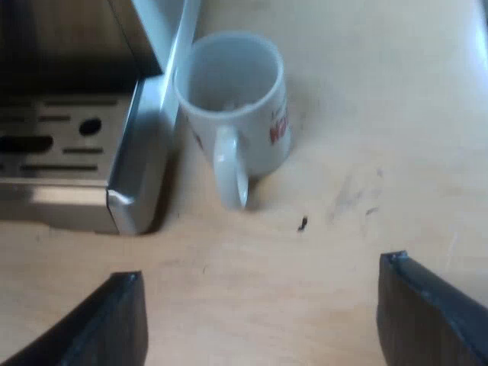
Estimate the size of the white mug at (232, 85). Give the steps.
Real size ≈ 11.9 cm
Edges: (211, 35), (270, 172)
Size in the image = √((270 − 211)² + (172 − 35)²) = 149 px
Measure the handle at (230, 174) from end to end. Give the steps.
Real size ≈ 6.3 cm
Edges: (220, 127), (238, 208)
Size in the image = √((238 − 220)² + (208 − 127)²) = 83 px
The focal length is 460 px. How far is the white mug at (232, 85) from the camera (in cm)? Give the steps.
Depth = focal length × real size / size in the image = 460 × 11.9 / 149 = 36.7 cm
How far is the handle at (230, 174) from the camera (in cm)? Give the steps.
Depth = focal length × real size / size in the image = 460 × 6.3 / 83 = 34.9 cm
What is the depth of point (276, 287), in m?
0.354
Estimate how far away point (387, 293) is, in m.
0.109
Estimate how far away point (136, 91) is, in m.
0.396
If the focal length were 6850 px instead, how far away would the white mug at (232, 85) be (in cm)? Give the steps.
Depth = focal length × real size / size in the image = 6850 × 11.9 / 149 = 547.1 cm
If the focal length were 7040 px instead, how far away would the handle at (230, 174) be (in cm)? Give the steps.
Depth = focal length × real size / size in the image = 7040 × 6.3 / 83 = 534.4 cm
